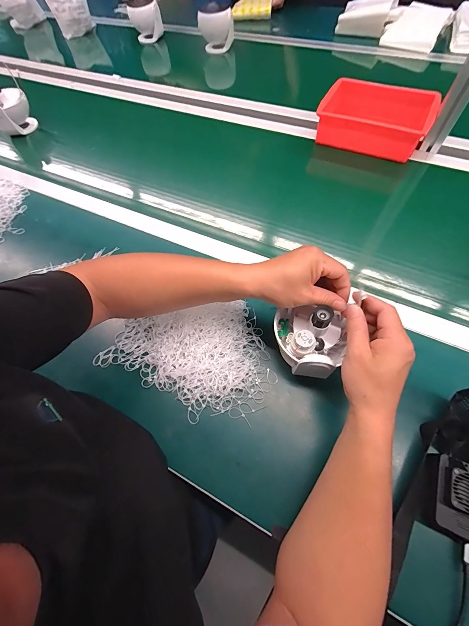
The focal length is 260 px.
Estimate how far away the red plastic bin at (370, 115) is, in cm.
63.7
